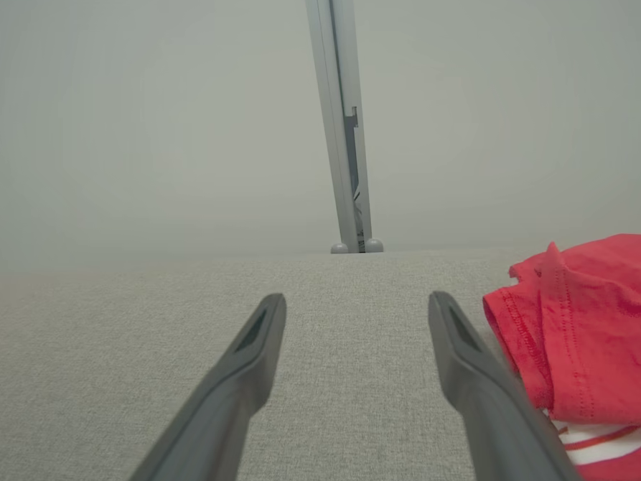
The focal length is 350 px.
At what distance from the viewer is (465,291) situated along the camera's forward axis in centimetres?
33.4

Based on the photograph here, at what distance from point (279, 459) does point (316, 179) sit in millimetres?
581

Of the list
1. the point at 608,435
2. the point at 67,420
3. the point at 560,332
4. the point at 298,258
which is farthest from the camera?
the point at 298,258

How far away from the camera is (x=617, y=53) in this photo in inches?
21.17

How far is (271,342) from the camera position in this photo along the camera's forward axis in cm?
8.8

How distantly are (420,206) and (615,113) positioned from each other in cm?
36.6

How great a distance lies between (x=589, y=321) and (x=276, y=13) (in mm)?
643

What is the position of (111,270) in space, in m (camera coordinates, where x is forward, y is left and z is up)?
(0.524, 0.297, -0.044)

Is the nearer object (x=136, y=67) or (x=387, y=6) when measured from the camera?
(x=387, y=6)

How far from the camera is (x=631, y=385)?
0.515 feet

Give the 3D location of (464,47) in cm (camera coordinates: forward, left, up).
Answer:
(58.4, -23.7, 31.8)

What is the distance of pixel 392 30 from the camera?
59.8 cm

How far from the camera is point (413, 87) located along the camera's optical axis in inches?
24.67

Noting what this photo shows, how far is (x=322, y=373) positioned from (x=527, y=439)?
0.218 metres

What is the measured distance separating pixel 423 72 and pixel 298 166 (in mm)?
284

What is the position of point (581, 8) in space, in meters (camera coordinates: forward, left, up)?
(0.526, -0.402, 0.360)

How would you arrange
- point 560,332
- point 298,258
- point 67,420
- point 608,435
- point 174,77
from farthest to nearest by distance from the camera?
point 174,77, point 298,258, point 67,420, point 560,332, point 608,435

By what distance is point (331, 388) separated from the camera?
24.7 cm

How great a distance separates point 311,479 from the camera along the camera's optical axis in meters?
0.193

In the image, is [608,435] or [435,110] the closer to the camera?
[608,435]

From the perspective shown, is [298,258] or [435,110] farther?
[435,110]

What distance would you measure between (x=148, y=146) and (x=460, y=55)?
61.5 centimetres

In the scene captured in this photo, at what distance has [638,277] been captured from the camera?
0.196 metres
